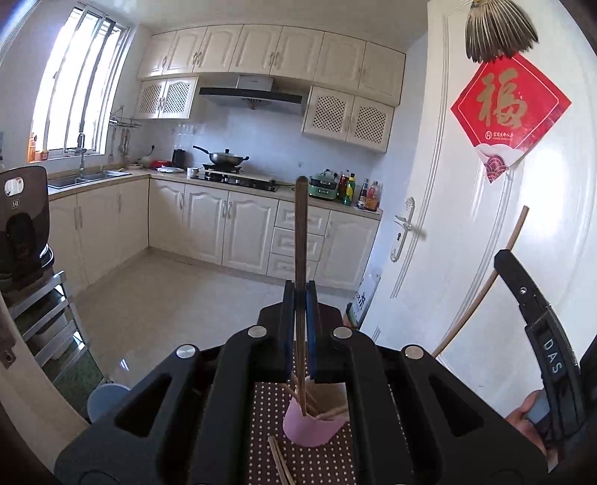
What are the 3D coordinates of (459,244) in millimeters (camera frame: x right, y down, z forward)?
(422, 38, 508)

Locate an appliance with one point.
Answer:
(26,224)

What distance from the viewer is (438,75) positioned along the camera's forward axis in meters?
0.58

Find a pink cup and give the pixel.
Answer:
[313,429]

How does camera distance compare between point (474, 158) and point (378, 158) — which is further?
point (378, 158)

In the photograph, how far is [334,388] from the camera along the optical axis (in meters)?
0.25

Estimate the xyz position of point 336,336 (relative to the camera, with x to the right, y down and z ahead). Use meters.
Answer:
(0.014, 0.040, 0.080)

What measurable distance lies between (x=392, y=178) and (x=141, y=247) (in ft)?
7.32

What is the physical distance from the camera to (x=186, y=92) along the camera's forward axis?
1689mm

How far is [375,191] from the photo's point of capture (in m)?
1.83

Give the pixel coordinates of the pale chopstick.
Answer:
[484, 291]

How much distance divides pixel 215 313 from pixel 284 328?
150.6cm

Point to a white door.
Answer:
(503, 209)

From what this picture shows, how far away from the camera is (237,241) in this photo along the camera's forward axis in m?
1.83

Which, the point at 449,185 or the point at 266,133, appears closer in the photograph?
the point at 449,185

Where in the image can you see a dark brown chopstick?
(300, 231)

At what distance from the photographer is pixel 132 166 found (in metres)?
1.84

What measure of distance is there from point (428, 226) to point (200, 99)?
221.7 centimetres

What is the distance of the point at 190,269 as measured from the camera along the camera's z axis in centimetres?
182.3

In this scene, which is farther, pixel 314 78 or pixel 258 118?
pixel 258 118

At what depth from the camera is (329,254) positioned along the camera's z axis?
183.7cm

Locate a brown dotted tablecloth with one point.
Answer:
(268, 406)

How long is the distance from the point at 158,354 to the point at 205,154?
6.094 feet
